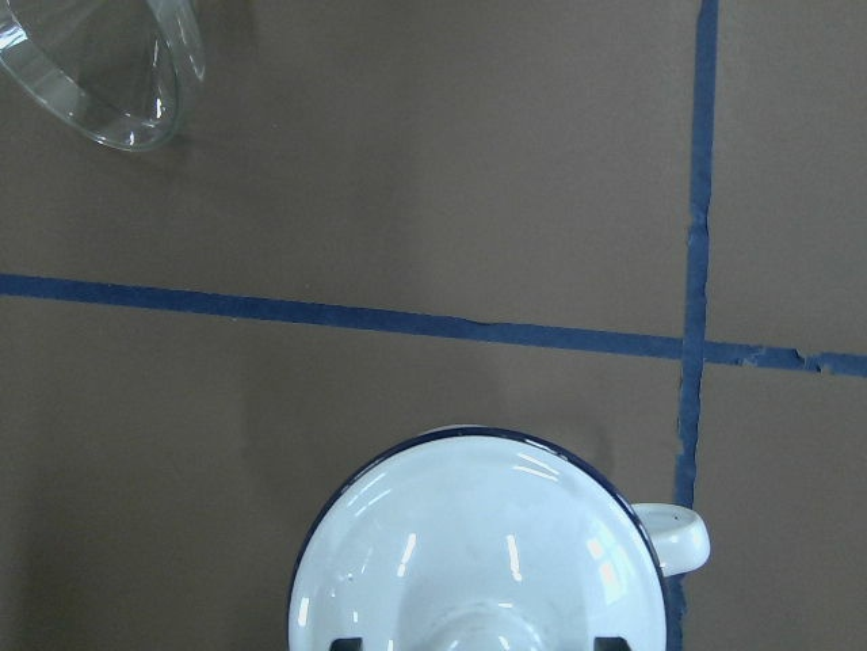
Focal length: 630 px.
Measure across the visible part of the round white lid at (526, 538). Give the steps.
Physical span ≈ 13.6 cm
Edges: (308, 538), (707, 538)
Apparent span = 707 − 308 = 399 px
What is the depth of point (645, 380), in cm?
28.6
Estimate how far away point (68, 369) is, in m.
0.292
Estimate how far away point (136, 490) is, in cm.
28.8
